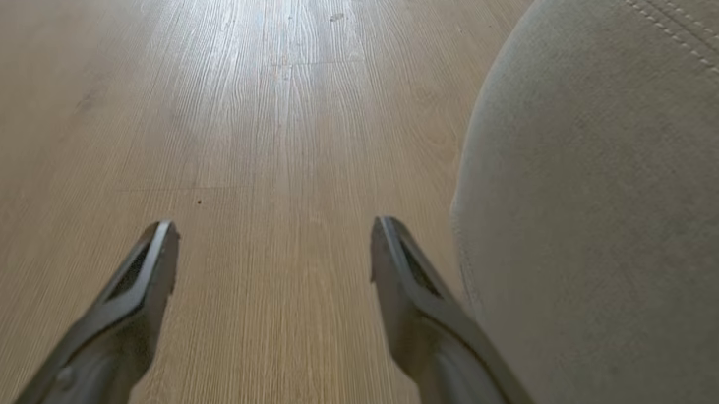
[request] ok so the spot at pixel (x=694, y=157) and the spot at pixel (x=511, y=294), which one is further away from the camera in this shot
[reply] The spot at pixel (x=511, y=294)
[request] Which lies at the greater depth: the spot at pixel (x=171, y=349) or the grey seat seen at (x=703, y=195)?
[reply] The spot at pixel (x=171, y=349)
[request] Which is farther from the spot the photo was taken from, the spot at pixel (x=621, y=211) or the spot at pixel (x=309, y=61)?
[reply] The spot at pixel (x=309, y=61)
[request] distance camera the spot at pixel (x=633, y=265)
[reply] 21 centimeters
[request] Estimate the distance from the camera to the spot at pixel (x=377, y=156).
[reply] 67 centimeters
